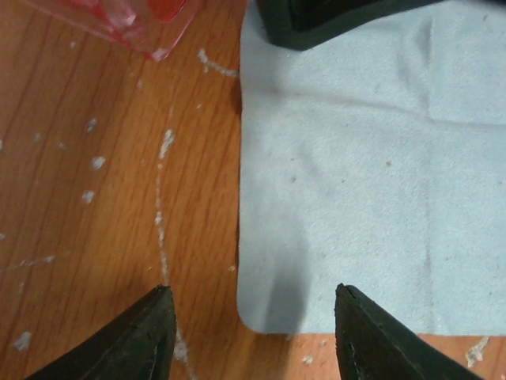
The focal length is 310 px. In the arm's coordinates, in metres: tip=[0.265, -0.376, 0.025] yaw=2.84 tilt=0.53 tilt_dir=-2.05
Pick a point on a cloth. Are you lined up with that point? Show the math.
Cloth: at (373, 154)
Spot straight below the gripper: (250, 292)
Offset right in the image ≈ 0.047 m
Offset up in the image ≈ 0.050 m
Image right, in the arm's axes = (cos(yaw), sin(yaw)) = (cos(2.84), sin(2.84)) = (-0.955, 0.297)
Image up, in the arm's axes = (-sin(yaw), cos(yaw)) = (-0.297, -0.955)
Move = offset right × image right + offset up × image up = 0.047 × (-0.955, 0.297) + 0.050 × (-0.297, -0.955) = (-0.060, -0.034) m
Target = tip + move = (0.265, -0.376) + (-0.060, -0.034) = (0.205, -0.410) m
Distance to move = √((-0.060)² + (-0.034)²) = 0.069 m
Lined up (within 0.02 m)? 0.069 ≥ 0.02, so no
